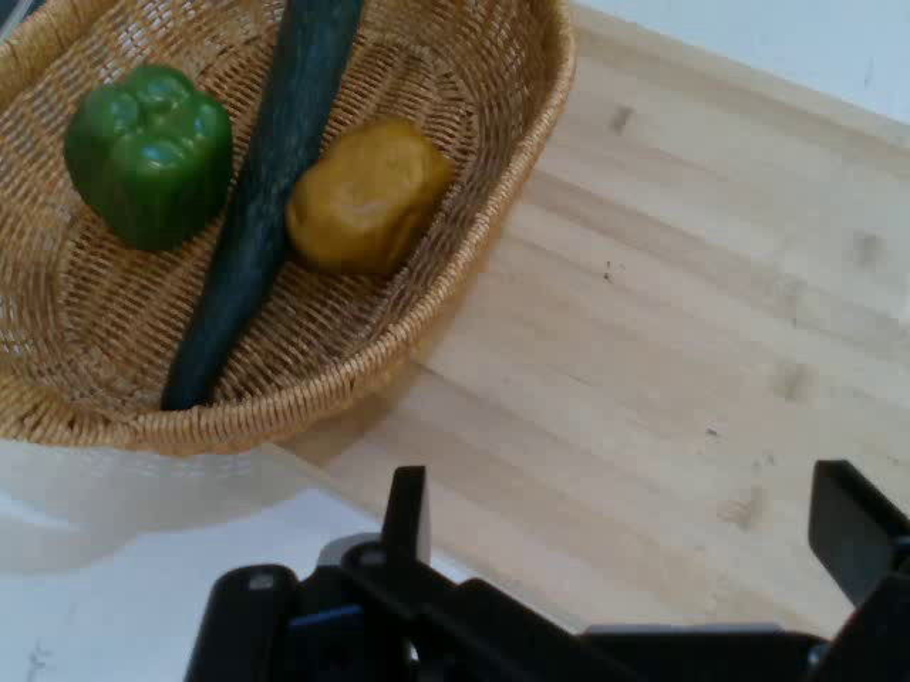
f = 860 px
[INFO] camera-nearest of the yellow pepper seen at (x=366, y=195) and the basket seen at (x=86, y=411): the basket
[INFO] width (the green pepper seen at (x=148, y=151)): 8 cm
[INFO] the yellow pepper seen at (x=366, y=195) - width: 9 cm
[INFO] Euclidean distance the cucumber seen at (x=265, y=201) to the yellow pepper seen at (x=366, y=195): 5 cm
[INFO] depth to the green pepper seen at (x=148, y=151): 39 cm
